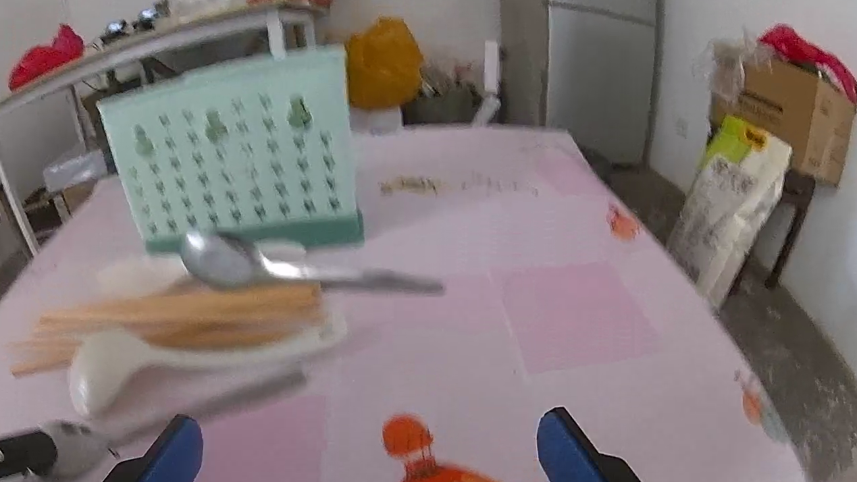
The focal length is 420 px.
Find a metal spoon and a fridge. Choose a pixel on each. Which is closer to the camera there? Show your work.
Metal spoon: pixel (219, 260), depth: about 26.5 cm
Fridge: pixel (568, 89), depth: about 145.2 cm
Depths: 26.5 < 145.2
Answer: metal spoon
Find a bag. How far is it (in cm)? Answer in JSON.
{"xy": [384, 59], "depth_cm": 153.8}
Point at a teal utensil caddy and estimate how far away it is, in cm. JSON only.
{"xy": [242, 147], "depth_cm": 25.4}
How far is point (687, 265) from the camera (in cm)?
92.7
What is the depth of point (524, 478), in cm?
15.9
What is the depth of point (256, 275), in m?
0.280
